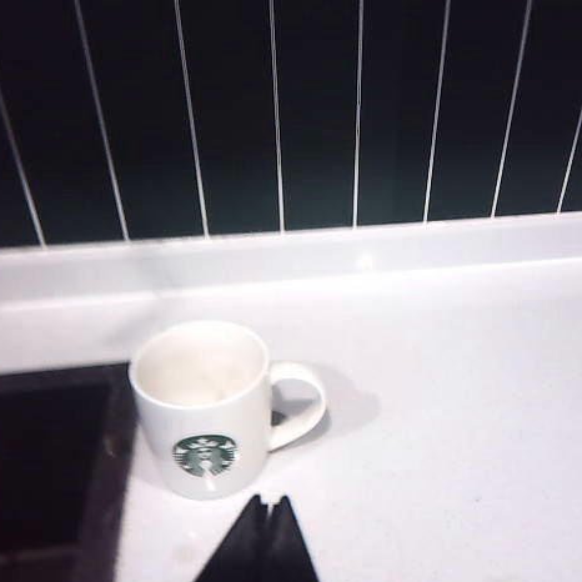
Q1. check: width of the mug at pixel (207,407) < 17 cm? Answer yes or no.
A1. Yes.

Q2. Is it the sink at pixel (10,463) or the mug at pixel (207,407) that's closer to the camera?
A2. mug

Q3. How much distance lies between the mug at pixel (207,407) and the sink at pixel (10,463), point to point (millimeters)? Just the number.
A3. 209

